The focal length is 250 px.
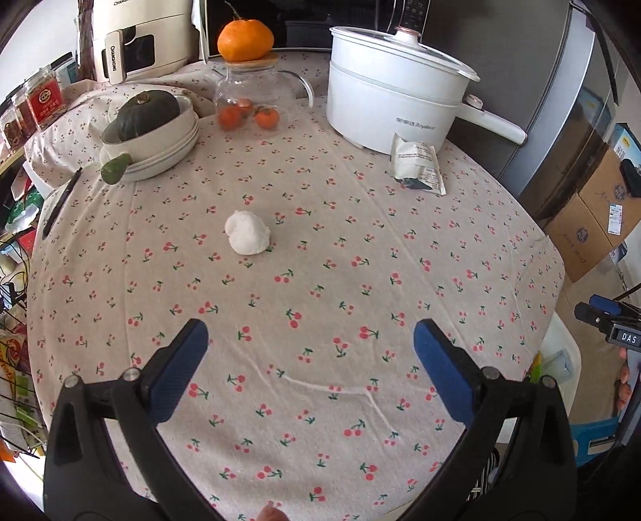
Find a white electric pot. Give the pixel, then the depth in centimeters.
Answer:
(395, 90), 24.6 centimeters

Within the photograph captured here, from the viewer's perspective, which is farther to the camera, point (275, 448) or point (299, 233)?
point (299, 233)

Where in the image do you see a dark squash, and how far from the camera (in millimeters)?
(150,120), 237 millimeters

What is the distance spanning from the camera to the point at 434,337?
85 mm

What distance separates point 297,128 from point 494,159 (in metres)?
0.484

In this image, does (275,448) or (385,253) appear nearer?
(275,448)

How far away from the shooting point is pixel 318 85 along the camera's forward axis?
43.6 centimetres

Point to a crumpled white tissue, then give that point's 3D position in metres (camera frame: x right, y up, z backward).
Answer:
(246, 237), at (-0.057, 0.013, -0.219)

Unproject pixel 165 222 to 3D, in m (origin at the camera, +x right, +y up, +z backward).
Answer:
(-0.166, 0.034, -0.247)

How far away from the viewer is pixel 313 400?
165mm

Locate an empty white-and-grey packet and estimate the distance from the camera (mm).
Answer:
[418, 167], 289 mm

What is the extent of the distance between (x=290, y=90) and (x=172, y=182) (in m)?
0.225

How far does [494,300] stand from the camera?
0.223m

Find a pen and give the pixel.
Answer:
(60, 202)

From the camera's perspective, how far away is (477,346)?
0.195 meters

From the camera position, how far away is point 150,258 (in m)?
0.219

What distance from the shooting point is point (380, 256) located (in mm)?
248

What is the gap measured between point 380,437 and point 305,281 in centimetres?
15.4

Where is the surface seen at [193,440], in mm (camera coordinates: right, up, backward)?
(-89, -144, -131)

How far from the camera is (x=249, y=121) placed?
0.362 meters

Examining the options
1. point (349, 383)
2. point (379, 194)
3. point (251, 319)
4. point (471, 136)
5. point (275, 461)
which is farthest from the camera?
point (471, 136)

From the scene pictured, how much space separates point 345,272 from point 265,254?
0.259 feet
